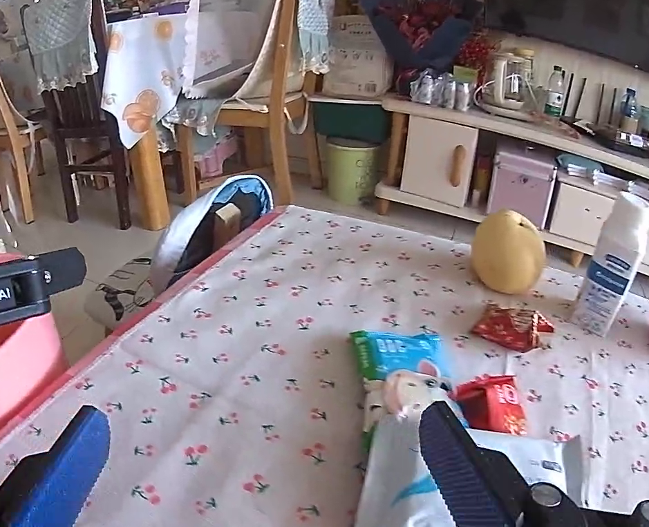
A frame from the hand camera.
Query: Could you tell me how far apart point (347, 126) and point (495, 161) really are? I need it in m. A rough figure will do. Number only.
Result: 0.6
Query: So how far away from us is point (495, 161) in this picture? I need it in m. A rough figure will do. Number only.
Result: 1.3
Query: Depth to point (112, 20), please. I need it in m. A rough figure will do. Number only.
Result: 1.1
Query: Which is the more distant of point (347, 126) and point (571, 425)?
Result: point (347, 126)
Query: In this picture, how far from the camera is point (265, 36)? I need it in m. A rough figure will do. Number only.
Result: 1.2
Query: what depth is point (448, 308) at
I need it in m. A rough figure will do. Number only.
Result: 0.4
